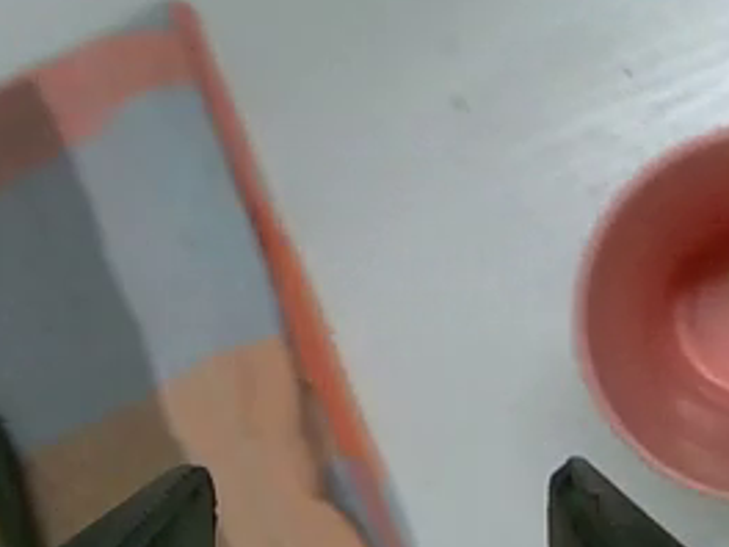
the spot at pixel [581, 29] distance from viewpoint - 38 centimeters
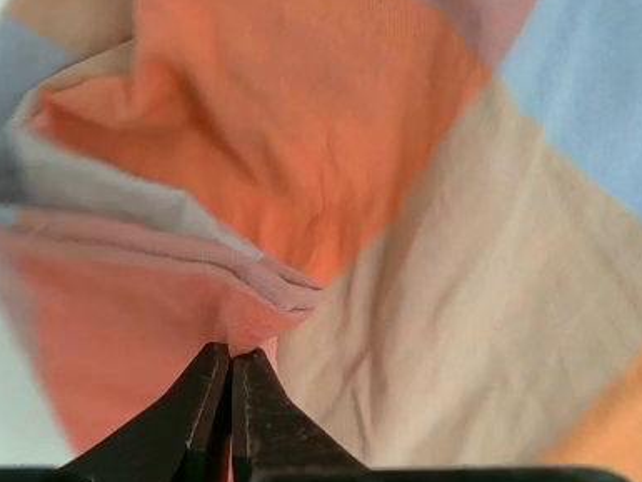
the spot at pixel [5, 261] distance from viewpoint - 19 centimeters
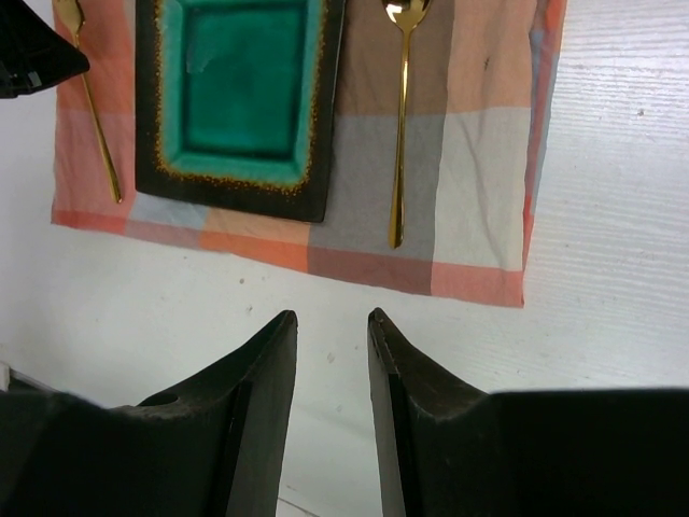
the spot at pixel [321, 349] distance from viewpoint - 37 centimeters
